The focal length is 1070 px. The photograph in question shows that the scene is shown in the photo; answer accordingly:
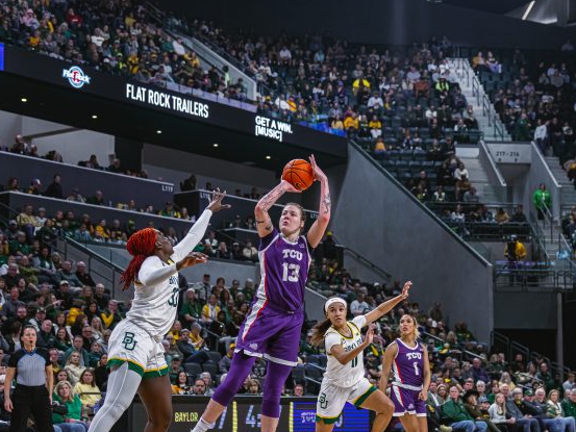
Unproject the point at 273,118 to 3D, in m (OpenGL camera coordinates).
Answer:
(-0.40, 2.74, -30.20)

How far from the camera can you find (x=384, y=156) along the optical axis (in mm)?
32925

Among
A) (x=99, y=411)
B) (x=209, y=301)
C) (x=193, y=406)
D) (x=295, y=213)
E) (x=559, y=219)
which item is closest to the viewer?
(x=99, y=411)

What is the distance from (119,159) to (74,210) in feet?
18.3

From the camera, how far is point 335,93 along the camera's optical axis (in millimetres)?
35254

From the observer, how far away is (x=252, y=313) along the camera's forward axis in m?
8.60

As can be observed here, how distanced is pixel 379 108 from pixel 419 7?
26.3 ft

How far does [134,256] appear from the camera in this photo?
23.5 feet

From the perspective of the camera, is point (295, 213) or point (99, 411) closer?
point (99, 411)

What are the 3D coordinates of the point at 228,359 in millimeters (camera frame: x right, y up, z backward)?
(-1038, -2516, -18690)

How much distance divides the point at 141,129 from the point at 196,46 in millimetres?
3832

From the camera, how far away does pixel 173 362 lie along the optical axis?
18.0 meters

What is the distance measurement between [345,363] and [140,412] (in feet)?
20.9

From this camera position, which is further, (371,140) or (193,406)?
(371,140)

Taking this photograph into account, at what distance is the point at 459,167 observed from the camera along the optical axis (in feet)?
107

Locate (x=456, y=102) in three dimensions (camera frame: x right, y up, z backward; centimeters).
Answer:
(569, 383, -3606)

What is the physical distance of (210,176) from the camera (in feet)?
112

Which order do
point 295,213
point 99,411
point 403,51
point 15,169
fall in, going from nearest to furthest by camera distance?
point 99,411 → point 295,213 → point 15,169 → point 403,51

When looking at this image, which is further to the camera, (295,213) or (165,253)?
(295,213)

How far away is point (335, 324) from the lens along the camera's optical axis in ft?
31.3

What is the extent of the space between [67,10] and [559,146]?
53.7 ft

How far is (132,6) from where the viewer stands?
105 feet

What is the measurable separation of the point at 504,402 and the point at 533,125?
17.3 m
